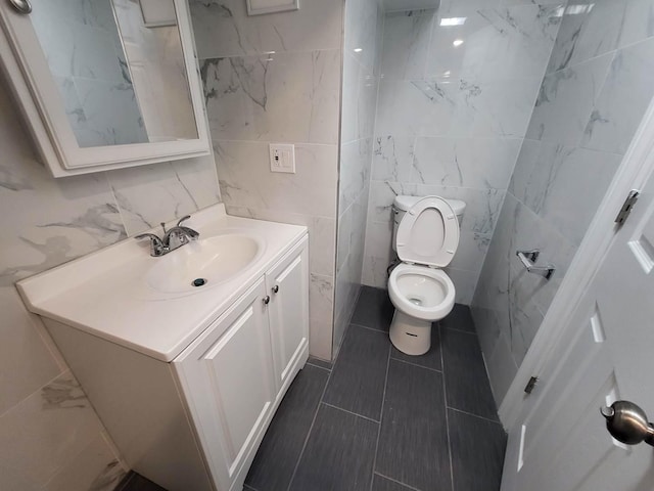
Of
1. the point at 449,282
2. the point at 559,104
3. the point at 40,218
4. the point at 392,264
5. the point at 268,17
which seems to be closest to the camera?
the point at 40,218

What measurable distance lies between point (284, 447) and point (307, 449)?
0.10 m

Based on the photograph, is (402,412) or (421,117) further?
(421,117)

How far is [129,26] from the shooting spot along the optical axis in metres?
0.86

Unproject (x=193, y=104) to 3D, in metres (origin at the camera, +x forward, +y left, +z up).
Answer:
(1.03, 0.52, 0.55)

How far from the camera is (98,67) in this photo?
789 mm

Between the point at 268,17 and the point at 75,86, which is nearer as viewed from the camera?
the point at 75,86

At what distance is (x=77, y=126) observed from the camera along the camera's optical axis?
72 centimetres

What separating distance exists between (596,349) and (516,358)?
24.5 inches

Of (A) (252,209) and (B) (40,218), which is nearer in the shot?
(B) (40,218)

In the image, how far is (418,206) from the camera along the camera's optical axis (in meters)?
1.64

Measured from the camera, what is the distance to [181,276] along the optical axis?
1019mm

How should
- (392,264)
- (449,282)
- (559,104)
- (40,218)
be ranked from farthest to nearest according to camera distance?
(392,264) → (449,282) → (559,104) → (40,218)

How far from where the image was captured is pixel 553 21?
4.31 feet

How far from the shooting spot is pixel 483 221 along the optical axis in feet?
5.76

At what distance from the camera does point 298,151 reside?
3.71 feet

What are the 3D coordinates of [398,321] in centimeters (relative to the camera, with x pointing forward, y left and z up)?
(163, -44, -47)

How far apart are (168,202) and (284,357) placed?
0.85 metres

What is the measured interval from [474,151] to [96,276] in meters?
1.96

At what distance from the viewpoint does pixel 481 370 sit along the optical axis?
1527mm

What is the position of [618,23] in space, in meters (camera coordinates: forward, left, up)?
(0.89, -0.99, 0.75)

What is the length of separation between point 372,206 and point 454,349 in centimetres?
110

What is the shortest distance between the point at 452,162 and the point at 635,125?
95cm
